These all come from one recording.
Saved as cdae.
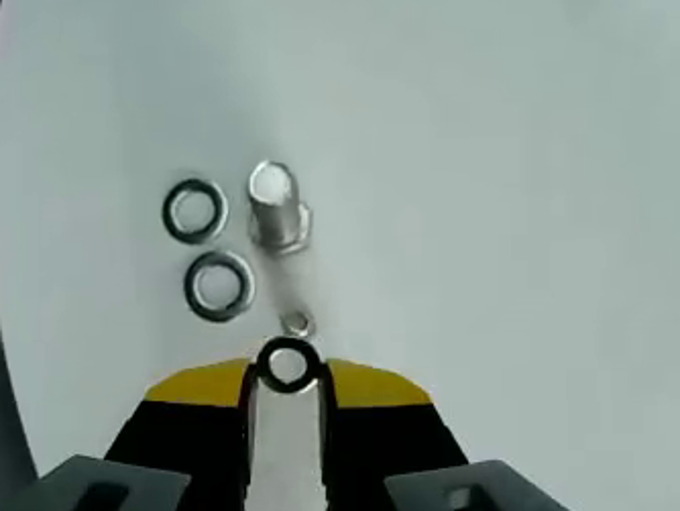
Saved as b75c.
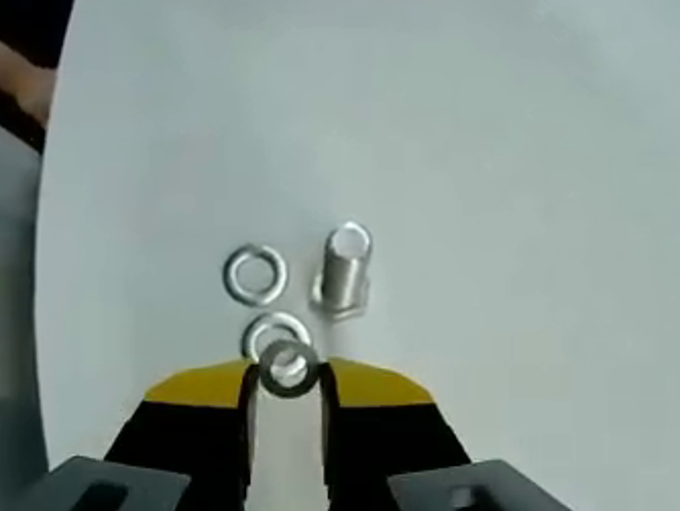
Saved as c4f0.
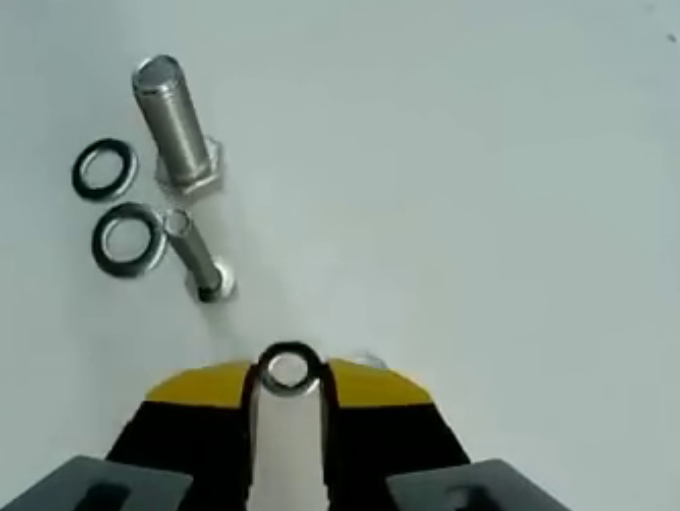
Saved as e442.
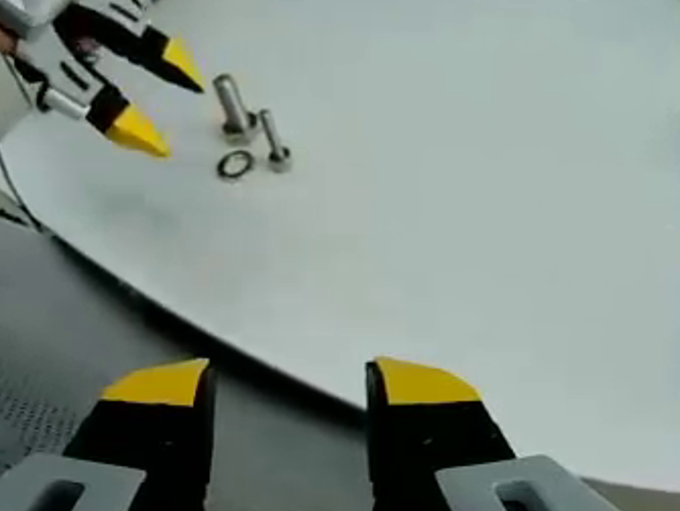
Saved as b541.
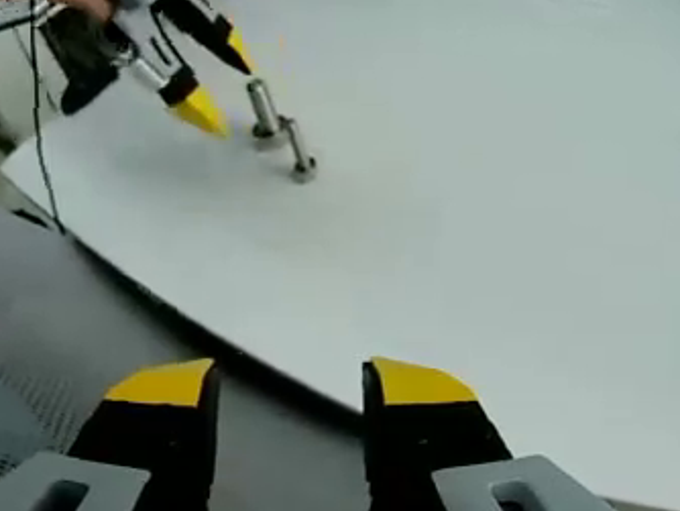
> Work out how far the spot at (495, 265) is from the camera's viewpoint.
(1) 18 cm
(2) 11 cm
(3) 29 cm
3
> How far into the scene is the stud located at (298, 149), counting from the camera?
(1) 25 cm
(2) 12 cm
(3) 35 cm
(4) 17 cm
3
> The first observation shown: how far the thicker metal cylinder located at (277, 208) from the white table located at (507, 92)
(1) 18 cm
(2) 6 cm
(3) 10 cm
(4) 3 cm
1
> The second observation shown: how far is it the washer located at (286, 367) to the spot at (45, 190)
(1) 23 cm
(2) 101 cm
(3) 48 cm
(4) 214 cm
1
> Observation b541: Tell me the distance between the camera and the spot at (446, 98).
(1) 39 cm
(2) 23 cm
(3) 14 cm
1
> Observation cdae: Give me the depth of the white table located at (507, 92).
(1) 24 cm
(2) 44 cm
1
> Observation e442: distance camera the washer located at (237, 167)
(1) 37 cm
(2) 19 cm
1
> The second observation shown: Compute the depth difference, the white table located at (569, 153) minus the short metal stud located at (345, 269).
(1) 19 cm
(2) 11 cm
2
